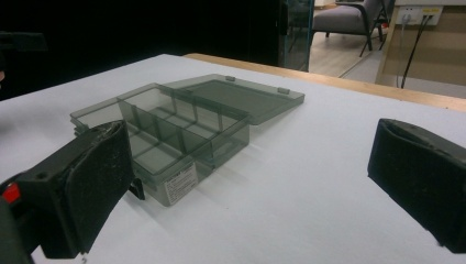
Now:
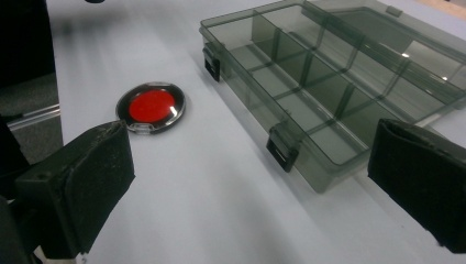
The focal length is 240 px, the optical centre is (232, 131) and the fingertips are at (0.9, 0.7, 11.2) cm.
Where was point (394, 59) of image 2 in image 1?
[214, 105]
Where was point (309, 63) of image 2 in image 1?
[156, 124]
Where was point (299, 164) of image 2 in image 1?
[153, 192]
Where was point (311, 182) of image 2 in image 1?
[162, 201]
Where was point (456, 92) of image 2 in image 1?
[243, 114]
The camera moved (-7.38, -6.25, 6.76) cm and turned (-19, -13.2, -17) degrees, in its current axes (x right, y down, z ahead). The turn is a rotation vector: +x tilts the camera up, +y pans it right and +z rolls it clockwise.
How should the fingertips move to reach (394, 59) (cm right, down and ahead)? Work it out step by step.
In image 1: (214, 105)
Lens distortion: small
Without the rotation = (214, 105) rotated by (19, 13.2, 17) degrees = (293, 22)
Shift in x = 293 - 394 = -101 px
Pixels from centre = 293 - 232 = 61 px
Depth = (focal length × move right - pixels from centre × move ahead) / shift = (240 × (-7.38) - 61 × 6.76) / (-101) = (-1771.2 - 412.36) / (-101) = -2183.56 / (-101) = 21.6 cm
Right of the camera = (x - centre x) × depth / focal length = (394 - 232) × 21.6 / 240 = 14.6 cm
Down from the camera = (y - centre y) × depth / focal length = (59 - 131) × 21.6 / 240 = -6.5 cm
Offset = (right, down, depth) - fingertips = (14.6, -6.5, 21.6) - (0.9, 0.7, 11.2) = (13.7, -7.2, 10.4) cm
If I closed now, would that point be between the fingertips? no
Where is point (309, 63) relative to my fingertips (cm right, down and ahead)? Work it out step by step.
In image 1: (156, 124)
Lens distortion: small
Without the rotation = (156, 124) rotated by (19, 13.2, 17) degrees = (227, 28)
Shift in x = 227 - 309 = -82 px
Pixels from centre = 227 - 232 = -5 px
Depth = (focal length × move right - pixels from centre × move ahead) / shift = (240 × (-7.38) - (-5) × 6.76) / (-82) = (-1771.2 - (-33.8)) / (-82) = -1737.4 / (-82) = 21.2 cm
Right of the camera = (x - centre x) × depth / focal length = (309 - 232) × 21.2 / 240 = 6.8 cm
Down from the camera = (y - centre y) × depth / focal length = (63 - 131) × 21.2 / 240 = -6.0 cm
Offset = (right, down, depth) - fingertips = (6.8, -6.0, 21.2) - (0.9, 0.7, 11.2) = (5.9, -6.7, 10.0) cm
If I closed now, would that point be between the fingertips? no
